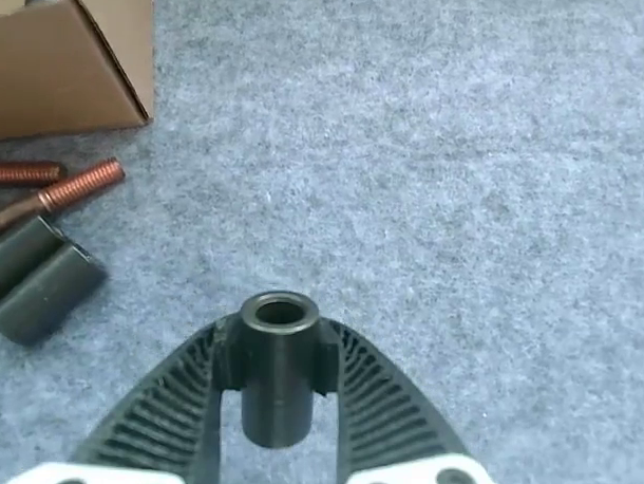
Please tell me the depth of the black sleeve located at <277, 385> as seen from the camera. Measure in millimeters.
Close to 111 mm.
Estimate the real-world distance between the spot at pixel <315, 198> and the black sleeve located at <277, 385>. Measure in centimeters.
It comes to 9.3 cm.
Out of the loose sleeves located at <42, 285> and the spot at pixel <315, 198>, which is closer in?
The loose sleeves located at <42, 285> is nearer.
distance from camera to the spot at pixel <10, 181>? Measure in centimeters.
Its depth is about 18.4 cm.
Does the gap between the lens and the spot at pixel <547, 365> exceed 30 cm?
No
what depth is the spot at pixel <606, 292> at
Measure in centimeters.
Maybe 16.9 cm.
